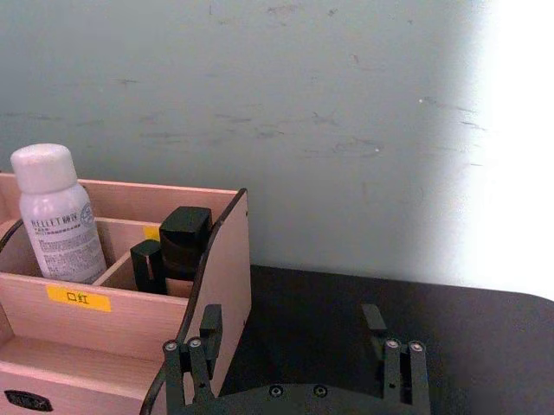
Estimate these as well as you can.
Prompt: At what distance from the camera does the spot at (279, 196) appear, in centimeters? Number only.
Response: 40.8

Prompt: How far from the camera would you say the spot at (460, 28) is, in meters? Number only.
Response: 0.306

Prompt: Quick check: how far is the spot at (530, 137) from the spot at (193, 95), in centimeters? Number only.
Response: 34.8

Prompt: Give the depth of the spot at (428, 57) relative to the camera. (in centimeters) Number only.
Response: 32.0

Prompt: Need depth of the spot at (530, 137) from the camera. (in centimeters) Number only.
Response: 33.3

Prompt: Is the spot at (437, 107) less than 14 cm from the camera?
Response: no

